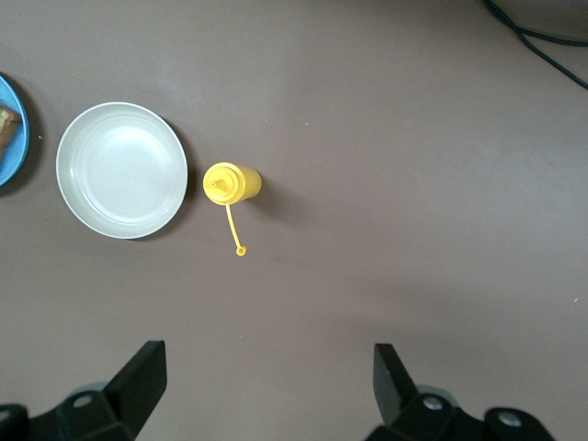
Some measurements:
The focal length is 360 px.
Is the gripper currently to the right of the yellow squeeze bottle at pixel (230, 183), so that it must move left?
Yes.

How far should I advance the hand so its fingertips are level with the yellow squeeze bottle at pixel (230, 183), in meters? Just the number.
0.250

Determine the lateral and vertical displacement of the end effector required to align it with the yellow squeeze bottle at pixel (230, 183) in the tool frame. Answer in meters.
left by 0.061 / up by 0.075

